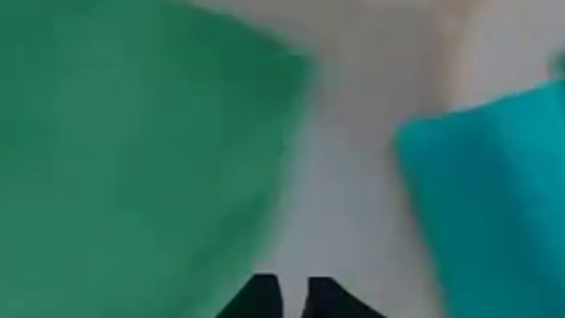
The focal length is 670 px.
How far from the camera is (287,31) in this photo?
0.164m

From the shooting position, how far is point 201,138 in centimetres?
15.2

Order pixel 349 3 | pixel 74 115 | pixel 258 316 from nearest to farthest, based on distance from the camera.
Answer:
pixel 258 316
pixel 74 115
pixel 349 3

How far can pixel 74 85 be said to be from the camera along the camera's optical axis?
0.150 meters

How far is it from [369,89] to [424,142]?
0.018m

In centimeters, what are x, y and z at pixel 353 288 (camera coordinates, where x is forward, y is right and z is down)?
(15.1, 1.6, 2.9)

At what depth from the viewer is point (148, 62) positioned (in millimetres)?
155

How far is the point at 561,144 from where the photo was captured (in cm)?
15.8

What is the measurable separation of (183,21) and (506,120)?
80mm

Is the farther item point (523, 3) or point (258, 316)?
point (523, 3)

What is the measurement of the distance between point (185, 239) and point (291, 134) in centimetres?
3.5

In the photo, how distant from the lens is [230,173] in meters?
0.152

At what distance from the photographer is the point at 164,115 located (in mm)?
152

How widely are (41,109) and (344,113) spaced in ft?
0.231

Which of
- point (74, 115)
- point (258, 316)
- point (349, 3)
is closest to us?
point (258, 316)

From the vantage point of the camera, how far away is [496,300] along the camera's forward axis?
153 mm

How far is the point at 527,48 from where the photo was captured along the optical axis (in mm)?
175

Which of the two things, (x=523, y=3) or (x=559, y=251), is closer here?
(x=559, y=251)

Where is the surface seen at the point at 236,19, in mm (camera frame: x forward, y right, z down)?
(162, -11, -33)

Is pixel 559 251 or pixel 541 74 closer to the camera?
pixel 559 251

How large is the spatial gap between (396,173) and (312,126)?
23 mm

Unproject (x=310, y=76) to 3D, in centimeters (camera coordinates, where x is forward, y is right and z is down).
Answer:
(16.2, 0.6, -1.9)
